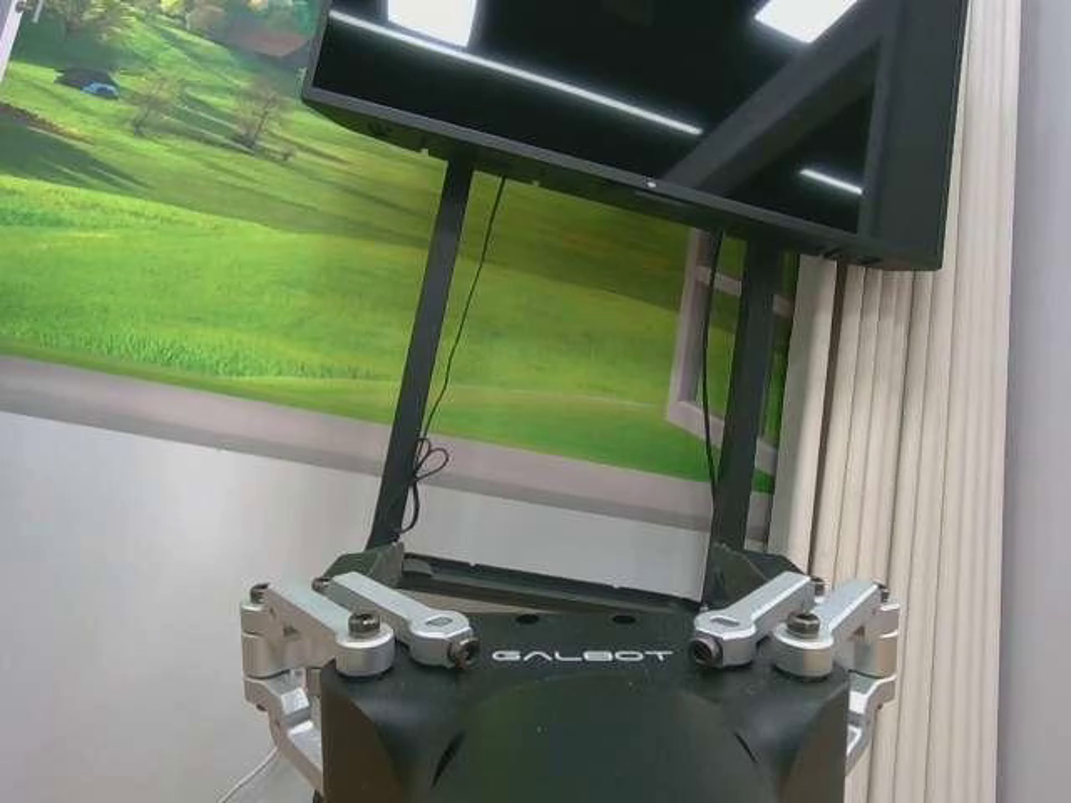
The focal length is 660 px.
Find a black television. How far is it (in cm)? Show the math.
Pixel: (790, 124)
Opposite edges: (370, 134), (953, 134)
Apparent size = 953 - 370 = 583 px
Actual size ≈ 89.2 cm
Depth = focal length × actual size / apparent size = 660 × 89.2 / 583 = 101.0 cm
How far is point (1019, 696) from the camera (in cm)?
101.5
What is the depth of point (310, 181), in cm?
109.6
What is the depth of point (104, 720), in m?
0.96
